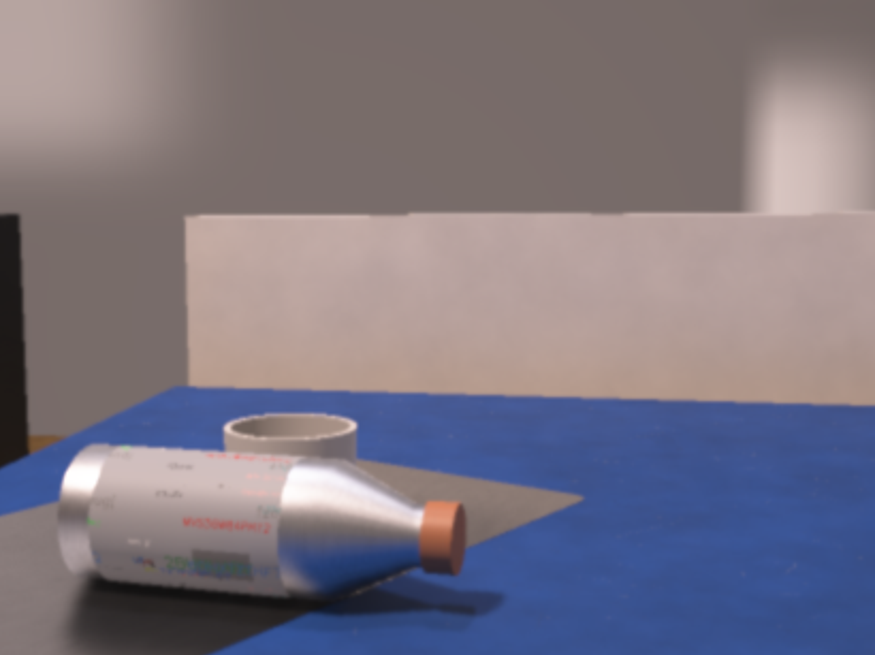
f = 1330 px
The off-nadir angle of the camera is 83°.
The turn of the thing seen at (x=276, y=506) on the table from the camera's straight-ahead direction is 76°.
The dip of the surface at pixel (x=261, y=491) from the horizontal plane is 47°.
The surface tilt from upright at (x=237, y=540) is 1°.
